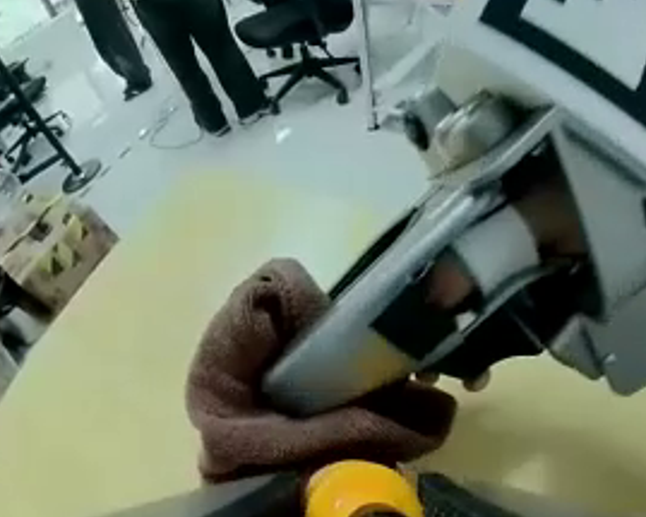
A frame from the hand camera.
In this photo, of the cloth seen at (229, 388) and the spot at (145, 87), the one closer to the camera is the cloth seen at (229, 388).
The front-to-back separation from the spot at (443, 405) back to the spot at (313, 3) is 1410 millimeters.
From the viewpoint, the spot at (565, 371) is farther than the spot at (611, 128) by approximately 135 millimeters.
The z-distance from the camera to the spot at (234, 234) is 363 millimeters.
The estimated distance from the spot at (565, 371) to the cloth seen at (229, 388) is 225 millimeters.
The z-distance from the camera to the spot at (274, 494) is 64 millimeters.
